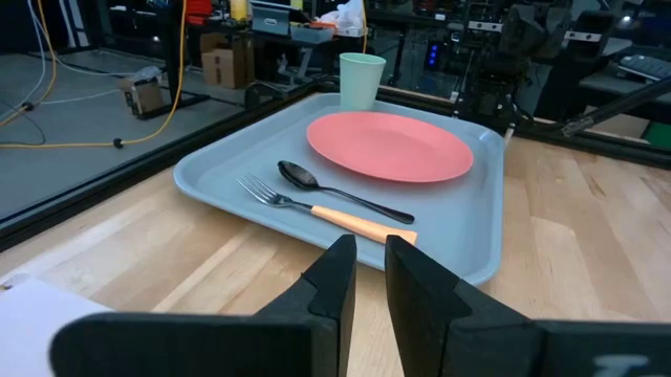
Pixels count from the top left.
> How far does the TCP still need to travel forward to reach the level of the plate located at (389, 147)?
It's 43.3 cm.
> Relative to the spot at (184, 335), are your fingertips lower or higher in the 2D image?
The fingertips are higher in the 2D image.
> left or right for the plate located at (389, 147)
Right, judging by the image.
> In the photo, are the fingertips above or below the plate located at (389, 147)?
In the photo, the fingertips are below the plate located at (389, 147).
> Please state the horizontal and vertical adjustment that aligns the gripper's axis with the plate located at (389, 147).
You'd move 6.9 cm right and 6.1 cm down.
